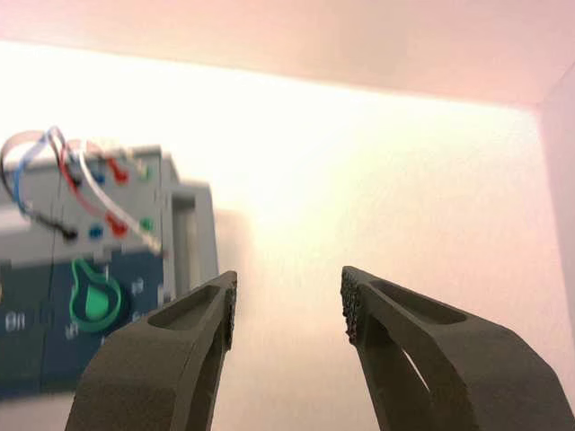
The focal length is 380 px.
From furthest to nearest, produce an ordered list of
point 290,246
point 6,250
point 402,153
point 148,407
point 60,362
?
point 402,153 > point 290,246 > point 6,250 > point 60,362 > point 148,407

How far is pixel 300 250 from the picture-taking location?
1.423 ft

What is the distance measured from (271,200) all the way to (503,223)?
271mm

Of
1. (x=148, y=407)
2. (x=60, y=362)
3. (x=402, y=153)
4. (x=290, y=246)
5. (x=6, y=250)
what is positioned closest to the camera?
(x=148, y=407)

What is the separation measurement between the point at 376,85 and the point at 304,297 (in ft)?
0.996

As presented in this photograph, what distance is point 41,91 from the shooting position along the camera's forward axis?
464mm

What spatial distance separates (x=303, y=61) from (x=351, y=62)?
6.2cm

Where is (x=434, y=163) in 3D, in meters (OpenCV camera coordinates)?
(0.183, -0.065, 0.489)

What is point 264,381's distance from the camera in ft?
1.163

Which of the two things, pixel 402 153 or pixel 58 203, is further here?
pixel 402 153

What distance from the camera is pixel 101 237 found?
1.109ft

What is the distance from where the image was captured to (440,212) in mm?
461

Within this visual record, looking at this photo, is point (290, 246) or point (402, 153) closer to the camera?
point (290, 246)

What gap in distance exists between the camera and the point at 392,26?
1.450 feet

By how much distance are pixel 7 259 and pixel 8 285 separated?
0.080 ft

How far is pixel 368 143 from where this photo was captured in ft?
1.641

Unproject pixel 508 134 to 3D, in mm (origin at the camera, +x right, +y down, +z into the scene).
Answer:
(285, -106, 512)

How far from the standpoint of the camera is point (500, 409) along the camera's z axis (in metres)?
0.072

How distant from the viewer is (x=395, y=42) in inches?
18.08

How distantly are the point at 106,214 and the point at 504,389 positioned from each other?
34.8cm

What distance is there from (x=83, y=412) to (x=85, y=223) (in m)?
0.317

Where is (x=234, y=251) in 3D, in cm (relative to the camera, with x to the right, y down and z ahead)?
(-6.0, 4.1, 42.9)
